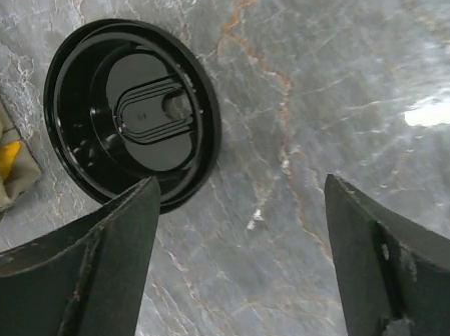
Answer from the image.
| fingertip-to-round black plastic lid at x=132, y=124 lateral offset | Left 2 inches |
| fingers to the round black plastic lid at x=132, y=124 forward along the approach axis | 2 inches |
